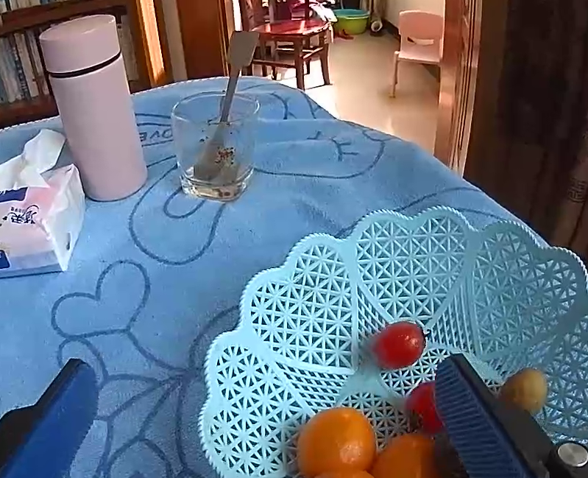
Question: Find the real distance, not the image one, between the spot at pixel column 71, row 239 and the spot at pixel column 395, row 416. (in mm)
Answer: My estimate is 266 mm.

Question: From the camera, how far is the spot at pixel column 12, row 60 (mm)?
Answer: Depth: 1075 mm.

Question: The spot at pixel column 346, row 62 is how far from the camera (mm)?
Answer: Approximately 3220 mm.

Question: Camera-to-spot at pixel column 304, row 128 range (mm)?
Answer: 458 mm or so.

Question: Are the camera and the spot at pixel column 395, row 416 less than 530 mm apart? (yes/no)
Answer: yes

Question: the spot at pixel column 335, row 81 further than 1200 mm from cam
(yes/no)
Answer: yes

